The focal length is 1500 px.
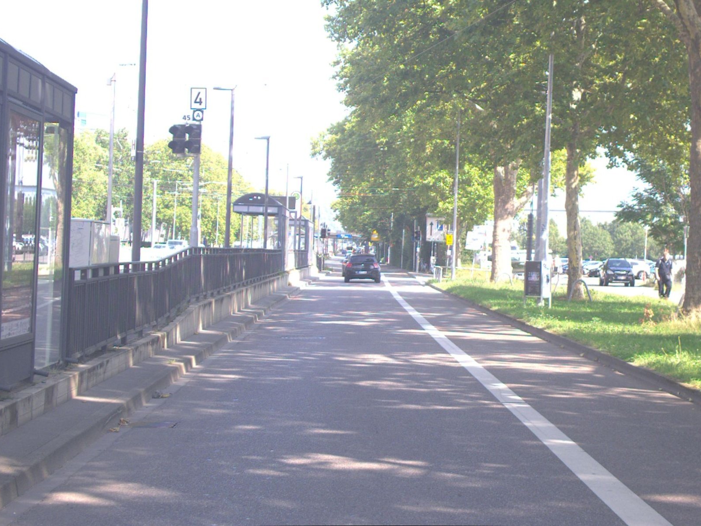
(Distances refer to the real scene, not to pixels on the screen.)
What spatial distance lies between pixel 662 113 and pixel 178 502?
108 feet

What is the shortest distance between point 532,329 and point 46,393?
677 inches

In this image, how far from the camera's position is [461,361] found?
64.8 feet

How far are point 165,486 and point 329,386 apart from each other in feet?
21.7

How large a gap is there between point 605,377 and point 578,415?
4361 millimetres

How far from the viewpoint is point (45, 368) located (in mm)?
12528

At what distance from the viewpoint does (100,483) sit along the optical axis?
30.6 feet

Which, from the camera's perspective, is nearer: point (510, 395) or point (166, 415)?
point (166, 415)

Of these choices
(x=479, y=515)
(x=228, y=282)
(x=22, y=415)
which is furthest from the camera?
(x=228, y=282)

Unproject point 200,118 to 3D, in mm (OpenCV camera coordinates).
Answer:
(-2761, -2636, 27666)

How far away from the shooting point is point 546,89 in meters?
40.8

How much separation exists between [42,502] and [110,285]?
693 cm

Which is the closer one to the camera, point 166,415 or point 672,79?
point 166,415

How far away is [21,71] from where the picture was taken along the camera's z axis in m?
11.2

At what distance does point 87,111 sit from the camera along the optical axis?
13.8m

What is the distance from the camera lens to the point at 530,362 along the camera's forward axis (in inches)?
783

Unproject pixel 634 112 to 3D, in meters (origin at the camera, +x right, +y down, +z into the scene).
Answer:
(7.84, -4.10, 41.29)

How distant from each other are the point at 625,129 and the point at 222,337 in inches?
1069

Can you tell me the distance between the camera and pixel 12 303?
11.1 m

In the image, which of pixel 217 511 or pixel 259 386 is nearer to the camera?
pixel 217 511

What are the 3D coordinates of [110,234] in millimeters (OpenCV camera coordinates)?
(-2485, -297, 15597)

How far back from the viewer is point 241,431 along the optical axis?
1214 centimetres

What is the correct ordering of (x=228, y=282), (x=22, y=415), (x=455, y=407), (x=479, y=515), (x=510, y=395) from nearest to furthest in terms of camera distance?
(x=479, y=515), (x=22, y=415), (x=455, y=407), (x=510, y=395), (x=228, y=282)
